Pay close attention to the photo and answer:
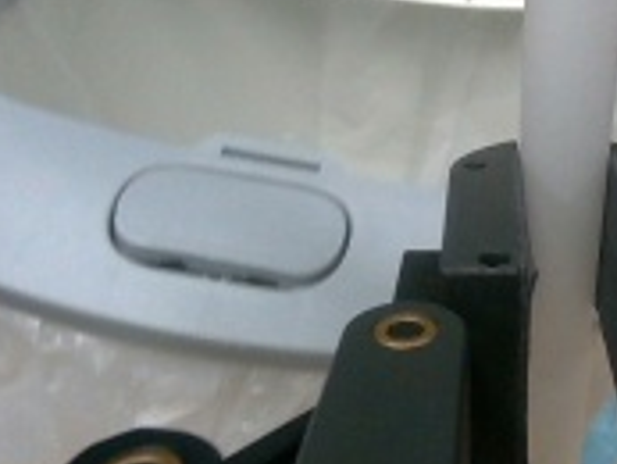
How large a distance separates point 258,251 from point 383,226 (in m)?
0.02

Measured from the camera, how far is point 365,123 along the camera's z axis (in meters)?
0.34

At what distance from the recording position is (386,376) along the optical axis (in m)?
0.07

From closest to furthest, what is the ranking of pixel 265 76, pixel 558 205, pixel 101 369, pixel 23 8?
pixel 558 205 < pixel 101 369 < pixel 23 8 < pixel 265 76

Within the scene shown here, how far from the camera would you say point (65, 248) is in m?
0.14

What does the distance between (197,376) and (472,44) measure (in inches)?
7.55

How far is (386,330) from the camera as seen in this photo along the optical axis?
73 mm

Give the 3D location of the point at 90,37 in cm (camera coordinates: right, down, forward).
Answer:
(-6.5, -6.0, 25.4)

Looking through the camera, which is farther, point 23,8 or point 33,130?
point 23,8

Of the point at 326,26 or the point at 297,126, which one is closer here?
the point at 326,26

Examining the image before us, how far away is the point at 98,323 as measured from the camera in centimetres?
13.8

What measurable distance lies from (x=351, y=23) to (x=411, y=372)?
25.1 centimetres

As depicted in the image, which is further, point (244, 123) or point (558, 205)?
point (244, 123)

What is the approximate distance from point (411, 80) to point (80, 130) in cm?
18.4

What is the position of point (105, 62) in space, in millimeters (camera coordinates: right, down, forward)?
(-62, -54, 261)

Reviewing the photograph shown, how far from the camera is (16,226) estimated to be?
0.476ft

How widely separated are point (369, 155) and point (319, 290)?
8.44 inches

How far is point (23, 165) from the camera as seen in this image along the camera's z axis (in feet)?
0.50

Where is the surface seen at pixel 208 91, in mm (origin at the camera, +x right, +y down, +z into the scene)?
(-36, -54, 309)

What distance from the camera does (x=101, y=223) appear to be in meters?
0.14

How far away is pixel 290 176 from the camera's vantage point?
14.8 cm

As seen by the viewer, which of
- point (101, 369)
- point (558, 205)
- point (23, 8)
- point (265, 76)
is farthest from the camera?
point (265, 76)
